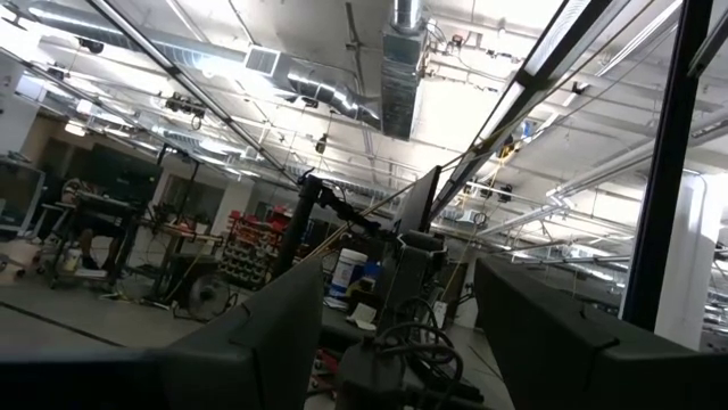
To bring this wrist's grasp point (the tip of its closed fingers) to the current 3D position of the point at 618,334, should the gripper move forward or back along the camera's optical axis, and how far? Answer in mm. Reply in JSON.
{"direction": "back", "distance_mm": 47}

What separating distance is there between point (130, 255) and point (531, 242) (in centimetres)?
490.7

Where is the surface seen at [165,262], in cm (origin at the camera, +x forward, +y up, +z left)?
(379.6, -55.8, 209.1)

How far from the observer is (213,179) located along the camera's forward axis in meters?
5.223

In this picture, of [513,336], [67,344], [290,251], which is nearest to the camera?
[513,336]

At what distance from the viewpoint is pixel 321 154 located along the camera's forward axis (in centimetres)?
544.8

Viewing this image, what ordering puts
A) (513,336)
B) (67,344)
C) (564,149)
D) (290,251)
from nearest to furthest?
1. (513,336)
2. (290,251)
3. (67,344)
4. (564,149)

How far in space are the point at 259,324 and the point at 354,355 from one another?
32.0 cm

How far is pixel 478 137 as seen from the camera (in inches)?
105.94

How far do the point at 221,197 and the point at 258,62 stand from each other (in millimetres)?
2360

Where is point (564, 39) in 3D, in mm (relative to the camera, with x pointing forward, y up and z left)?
(1480, 686, -801)

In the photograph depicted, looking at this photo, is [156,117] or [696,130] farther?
[156,117]

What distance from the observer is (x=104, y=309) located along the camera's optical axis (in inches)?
122.67

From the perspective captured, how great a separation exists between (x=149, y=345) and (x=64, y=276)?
151.1 centimetres

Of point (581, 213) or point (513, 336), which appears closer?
point (513, 336)

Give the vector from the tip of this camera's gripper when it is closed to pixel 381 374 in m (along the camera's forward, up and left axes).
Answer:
(0.236, -0.136, -0.003)

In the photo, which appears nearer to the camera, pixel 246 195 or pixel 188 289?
pixel 188 289

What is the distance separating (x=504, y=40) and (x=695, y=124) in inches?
55.96

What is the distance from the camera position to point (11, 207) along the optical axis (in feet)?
10.505

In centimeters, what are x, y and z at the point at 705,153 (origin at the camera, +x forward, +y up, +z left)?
(283.7, 43.1, -263.6)

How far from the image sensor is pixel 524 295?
0.260 ft

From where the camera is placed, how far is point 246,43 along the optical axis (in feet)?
11.857

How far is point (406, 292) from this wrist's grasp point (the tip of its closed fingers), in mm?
413

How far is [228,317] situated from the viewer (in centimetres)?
6.9

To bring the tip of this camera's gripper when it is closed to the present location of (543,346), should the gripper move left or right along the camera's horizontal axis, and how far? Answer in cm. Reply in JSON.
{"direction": "right", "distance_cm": 2.4}

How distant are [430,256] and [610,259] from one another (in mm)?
5077

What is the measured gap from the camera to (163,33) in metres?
3.466
